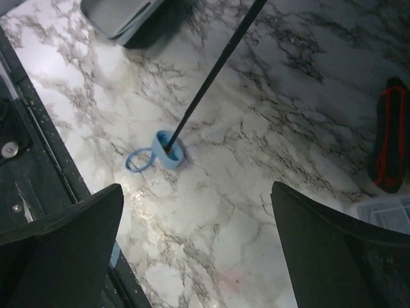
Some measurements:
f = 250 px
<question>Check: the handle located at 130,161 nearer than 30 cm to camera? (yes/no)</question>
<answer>No.</answer>
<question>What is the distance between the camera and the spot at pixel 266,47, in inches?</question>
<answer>16.1 in.</answer>
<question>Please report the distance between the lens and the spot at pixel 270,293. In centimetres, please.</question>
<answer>30.1 cm.</answer>
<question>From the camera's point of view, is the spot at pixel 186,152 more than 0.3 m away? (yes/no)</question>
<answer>Yes.</answer>
